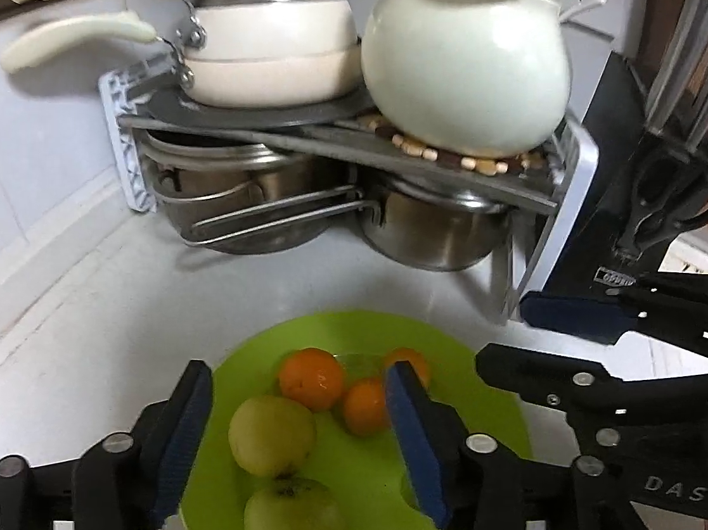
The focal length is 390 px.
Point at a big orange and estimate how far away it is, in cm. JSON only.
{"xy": [312, 380], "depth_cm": 22.4}
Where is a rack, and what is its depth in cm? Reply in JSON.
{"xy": [526, 195], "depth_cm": 21.6}
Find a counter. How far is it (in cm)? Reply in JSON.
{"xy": [63, 347], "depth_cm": 28.0}
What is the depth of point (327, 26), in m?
0.26
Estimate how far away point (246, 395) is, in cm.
24.3
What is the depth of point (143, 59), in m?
0.35
